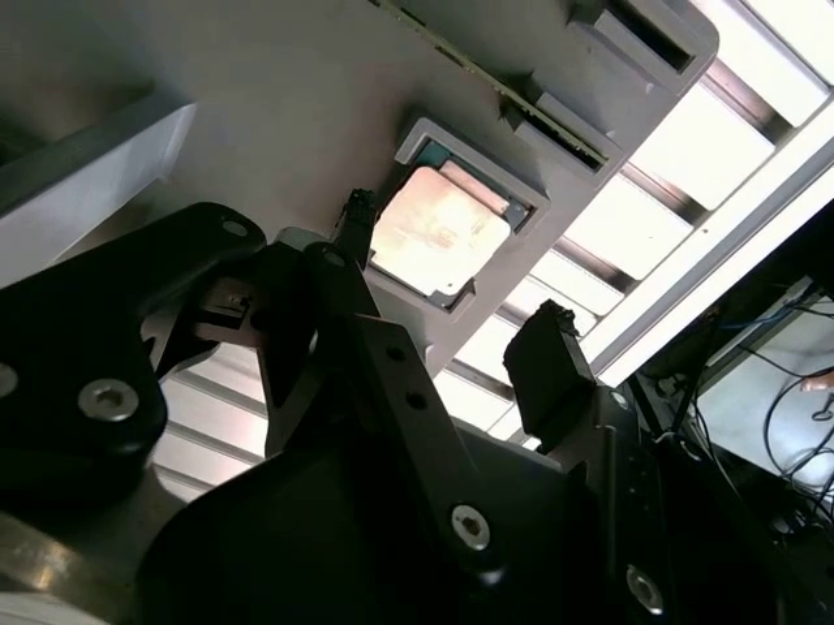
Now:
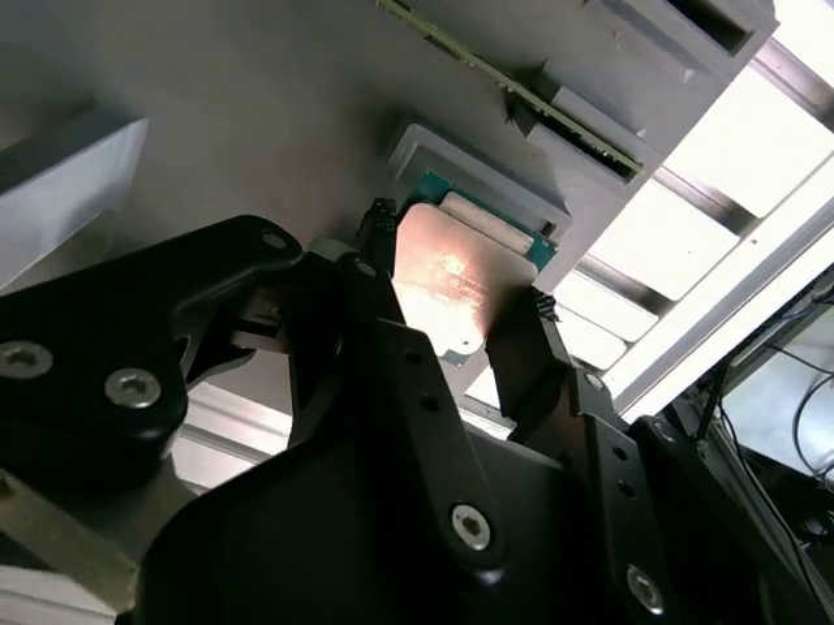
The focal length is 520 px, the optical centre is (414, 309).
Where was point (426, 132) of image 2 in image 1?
[433, 124]
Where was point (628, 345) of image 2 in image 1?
[598, 319]
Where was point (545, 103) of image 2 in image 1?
[530, 105]
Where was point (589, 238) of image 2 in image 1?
[564, 223]
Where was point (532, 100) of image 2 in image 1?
[520, 102]
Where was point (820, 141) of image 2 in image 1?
[758, 147]
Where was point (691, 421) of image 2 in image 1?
[666, 415]
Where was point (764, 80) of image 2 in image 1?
[711, 94]
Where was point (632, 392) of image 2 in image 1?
[600, 362]
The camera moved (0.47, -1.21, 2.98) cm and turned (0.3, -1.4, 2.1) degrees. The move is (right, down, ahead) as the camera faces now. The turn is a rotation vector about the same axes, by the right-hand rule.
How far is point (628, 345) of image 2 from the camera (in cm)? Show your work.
Same point in image 1: (598, 319)
Lens distortion: small
With the camera's turn undone = (598, 319) rotated by (-0.3, 1.4, -2.1) degrees = (613, 315)
Parallax in y = 315 - 345 = -30 px
Pixels from centre = 315 - 309 = 6 px
Depth = (focal length * move down - pixels from centre * move ahead) / parallax = (520 * (-1.21) - 6 * 2.98) / (-30) = (-629.2 - 17.88) / (-30) = -647.08 / (-30) = 21.6 cm
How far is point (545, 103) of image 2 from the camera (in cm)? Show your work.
Same point in image 1: (530, 105)
Lens distortion: small
With the camera's turn undone = (530, 105) rotated by (-0.3, 1.4, -2.1) degrees = (536, 103)
Parallax in x = 536 - 545 = -9 px, too small to triangulate
Depth ≈ 12.3 cm
